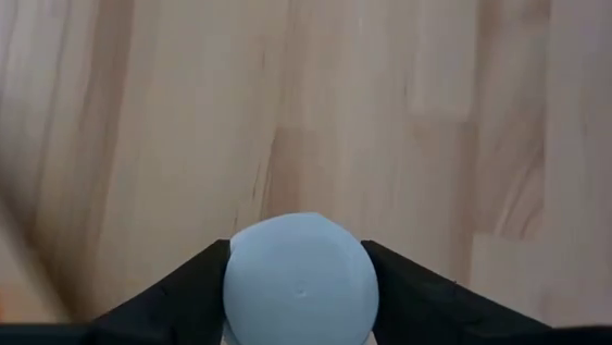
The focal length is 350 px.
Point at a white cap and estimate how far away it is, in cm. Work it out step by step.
Location: (300, 276)
Edges: (224, 297), (377, 297)
Size in pixels = 377 − 224 = 153 px
Physical size ≈ 3.8 cm
Depth = focal length × physical size / size in pixels = 350 × 3.8 / 153 = 8.7 cm
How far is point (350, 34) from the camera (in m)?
0.25
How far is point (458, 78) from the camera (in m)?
0.24
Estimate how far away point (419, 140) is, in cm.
24.1
